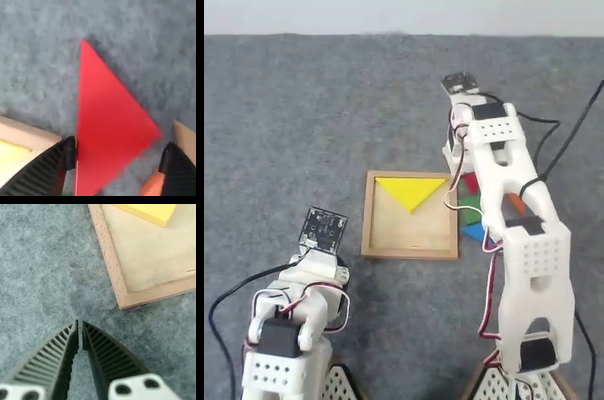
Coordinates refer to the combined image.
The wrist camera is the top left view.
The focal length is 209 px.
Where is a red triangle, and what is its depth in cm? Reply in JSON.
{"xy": [107, 115], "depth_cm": 11.4}
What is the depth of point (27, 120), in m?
0.126
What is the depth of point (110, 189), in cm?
14.0
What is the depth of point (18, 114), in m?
0.125
